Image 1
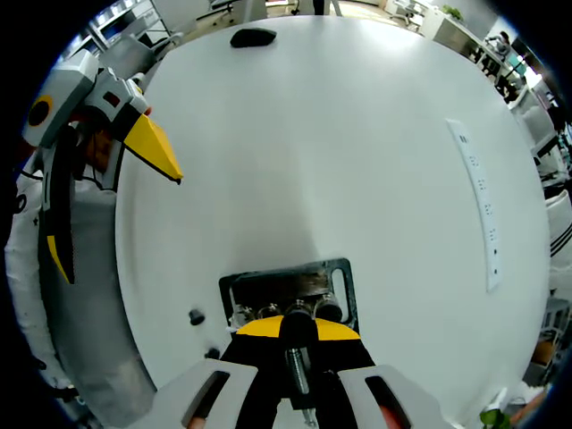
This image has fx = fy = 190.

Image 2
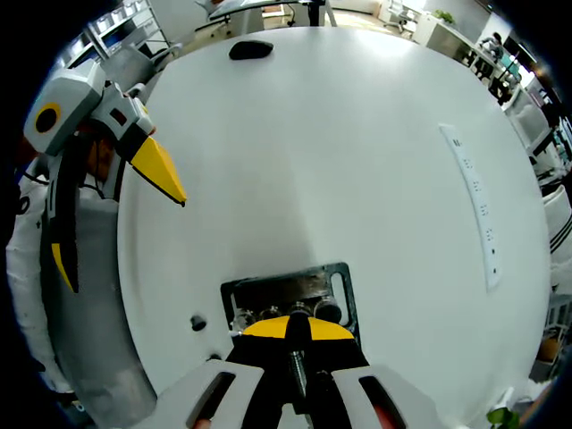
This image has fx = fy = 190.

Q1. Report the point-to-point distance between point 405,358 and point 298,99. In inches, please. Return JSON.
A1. {"value_in": 15.3}

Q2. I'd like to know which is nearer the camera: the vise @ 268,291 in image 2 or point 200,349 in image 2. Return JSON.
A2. {"value": "vise @ 268,291 in image 2"}

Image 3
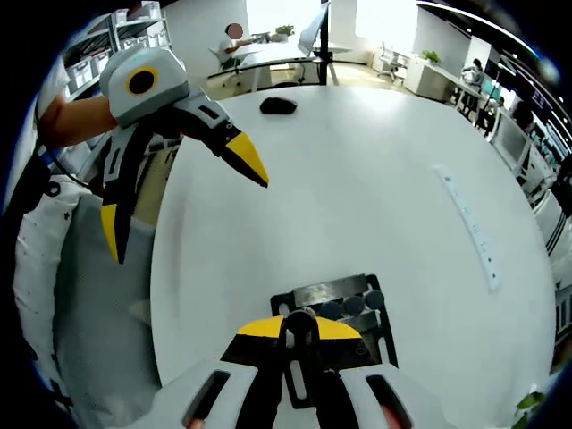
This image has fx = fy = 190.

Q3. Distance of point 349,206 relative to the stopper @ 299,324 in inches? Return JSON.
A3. {"value_in": 8.2}

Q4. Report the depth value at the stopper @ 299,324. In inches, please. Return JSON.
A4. {"value_in": 4.5}

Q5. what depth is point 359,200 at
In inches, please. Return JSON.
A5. {"value_in": 11.2}

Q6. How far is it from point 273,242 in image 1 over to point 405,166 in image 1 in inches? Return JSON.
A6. {"value_in": 7.3}

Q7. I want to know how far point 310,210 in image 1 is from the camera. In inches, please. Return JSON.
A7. {"value_in": 7.7}

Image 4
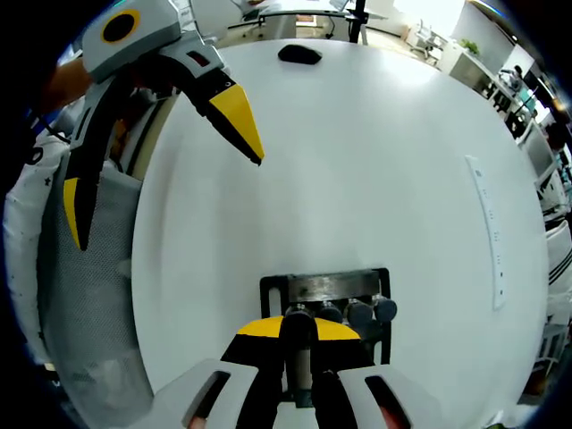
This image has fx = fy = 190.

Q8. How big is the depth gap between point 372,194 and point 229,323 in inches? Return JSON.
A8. {"value_in": 1.4}

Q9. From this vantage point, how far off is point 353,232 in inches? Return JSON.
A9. {"value_in": 8.0}

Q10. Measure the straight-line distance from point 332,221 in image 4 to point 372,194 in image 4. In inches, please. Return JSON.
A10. {"value_in": 2.5}

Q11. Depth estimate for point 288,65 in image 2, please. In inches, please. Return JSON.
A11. {"value_in": 10.1}

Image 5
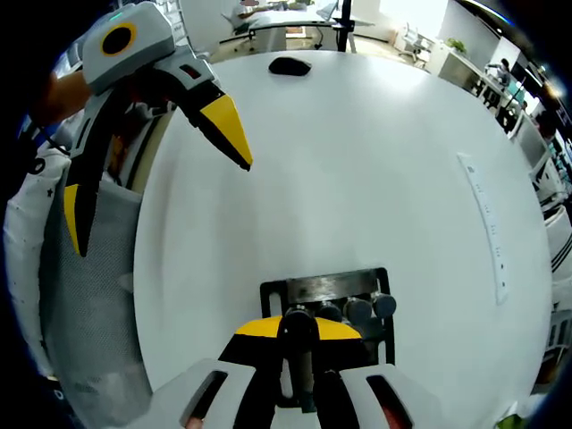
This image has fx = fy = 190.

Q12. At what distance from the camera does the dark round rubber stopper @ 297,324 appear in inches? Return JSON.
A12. {"value_in": 4.5}

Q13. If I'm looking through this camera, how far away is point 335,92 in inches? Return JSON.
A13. {"value_in": 11.6}

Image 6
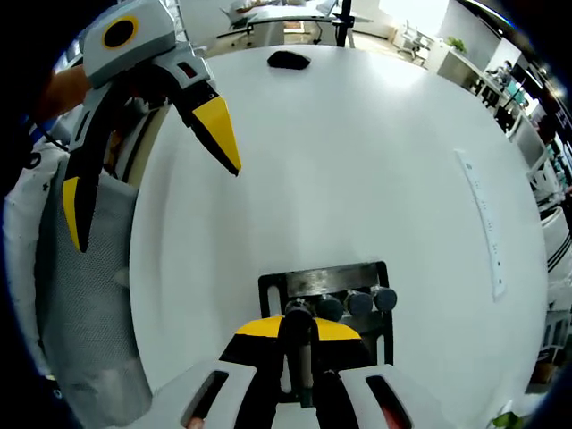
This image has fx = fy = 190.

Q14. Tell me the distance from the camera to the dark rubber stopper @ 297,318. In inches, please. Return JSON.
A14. {"value_in": 4.6}

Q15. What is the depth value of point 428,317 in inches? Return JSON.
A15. {"value_in": 6.9}

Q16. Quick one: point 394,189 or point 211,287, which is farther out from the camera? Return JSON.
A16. {"value": "point 394,189"}

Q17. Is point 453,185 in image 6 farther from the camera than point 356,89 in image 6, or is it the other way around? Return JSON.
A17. {"value": "point 356,89 in image 6"}

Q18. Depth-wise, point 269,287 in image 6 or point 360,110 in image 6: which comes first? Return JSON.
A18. {"value": "point 269,287 in image 6"}

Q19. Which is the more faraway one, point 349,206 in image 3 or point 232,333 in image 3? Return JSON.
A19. {"value": "point 349,206 in image 3"}

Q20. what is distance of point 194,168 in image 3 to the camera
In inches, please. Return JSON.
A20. {"value_in": 13.2}

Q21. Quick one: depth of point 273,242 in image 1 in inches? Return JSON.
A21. {"value_in": 7.6}

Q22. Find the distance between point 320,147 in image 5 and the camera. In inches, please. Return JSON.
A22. {"value_in": 9.7}

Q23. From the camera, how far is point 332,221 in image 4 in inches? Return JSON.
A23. {"value_in": 8.1}

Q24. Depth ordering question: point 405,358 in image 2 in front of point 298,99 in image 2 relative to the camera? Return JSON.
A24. {"value": true}

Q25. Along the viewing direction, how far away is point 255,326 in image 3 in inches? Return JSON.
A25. {"value_in": 3.4}

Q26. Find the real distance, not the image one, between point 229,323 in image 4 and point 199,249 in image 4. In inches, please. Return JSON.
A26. {"value_in": 3.5}

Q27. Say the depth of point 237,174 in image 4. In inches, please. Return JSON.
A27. {"value_in": 8.7}

